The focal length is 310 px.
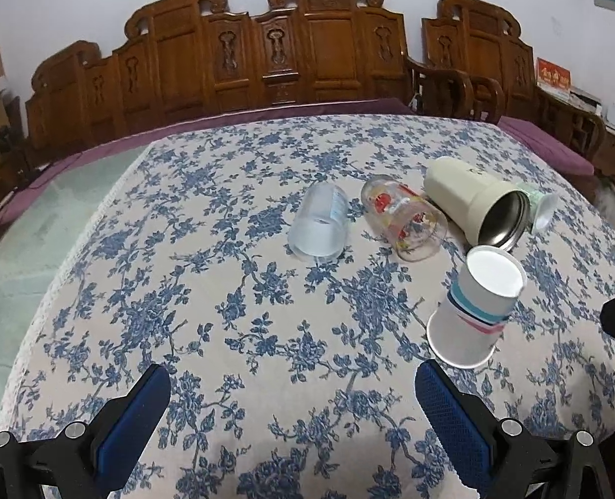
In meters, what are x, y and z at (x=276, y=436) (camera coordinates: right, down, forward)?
(-0.021, 0.135, 0.191)

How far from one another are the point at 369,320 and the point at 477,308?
4.12 inches

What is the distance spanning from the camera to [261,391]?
219mm

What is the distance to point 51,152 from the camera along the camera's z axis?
1247 millimetres

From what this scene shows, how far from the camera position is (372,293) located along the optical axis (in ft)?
0.955

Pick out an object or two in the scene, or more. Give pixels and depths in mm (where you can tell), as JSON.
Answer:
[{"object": "cream steel-lined tumbler", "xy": [478, 200], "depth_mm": 288}, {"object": "clear plastic cup", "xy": [319, 230]}]

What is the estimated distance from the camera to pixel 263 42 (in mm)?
1147

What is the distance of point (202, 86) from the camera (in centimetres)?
121.8

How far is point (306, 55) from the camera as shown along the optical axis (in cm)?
118.8

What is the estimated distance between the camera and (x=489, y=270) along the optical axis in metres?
0.192

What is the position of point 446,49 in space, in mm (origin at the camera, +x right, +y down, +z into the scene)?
(692, -1015, 1159)

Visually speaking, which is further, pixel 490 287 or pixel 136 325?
pixel 136 325

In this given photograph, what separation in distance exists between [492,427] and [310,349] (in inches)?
7.63

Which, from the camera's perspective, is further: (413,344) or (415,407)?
(413,344)

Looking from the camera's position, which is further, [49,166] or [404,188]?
[49,166]

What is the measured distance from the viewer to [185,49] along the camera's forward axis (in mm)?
1125

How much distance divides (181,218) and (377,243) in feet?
0.899

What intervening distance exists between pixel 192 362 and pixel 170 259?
0.154 metres
